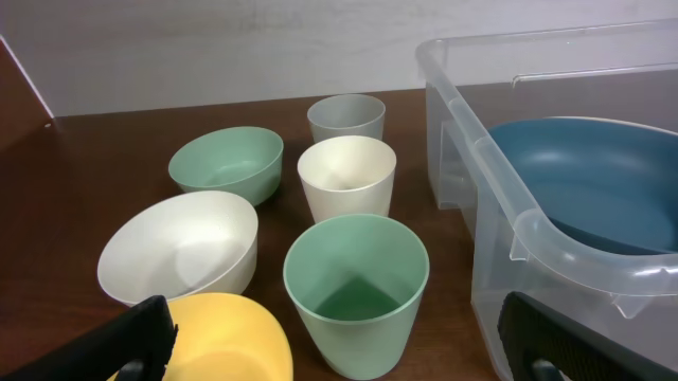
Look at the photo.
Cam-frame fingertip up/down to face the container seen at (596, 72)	up
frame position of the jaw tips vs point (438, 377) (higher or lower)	higher
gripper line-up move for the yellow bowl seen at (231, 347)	left: 74 mm, down: 126 mm
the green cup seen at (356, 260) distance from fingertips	138 mm
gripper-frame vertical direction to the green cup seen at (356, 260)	down
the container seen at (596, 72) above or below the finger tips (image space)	above
